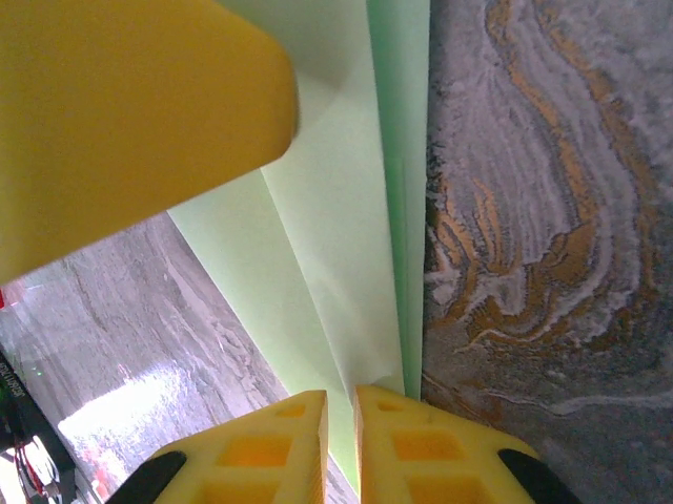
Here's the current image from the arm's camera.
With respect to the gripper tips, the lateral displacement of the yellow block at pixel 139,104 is 2.1 cm to the left.
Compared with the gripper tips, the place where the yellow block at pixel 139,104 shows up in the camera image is higher.
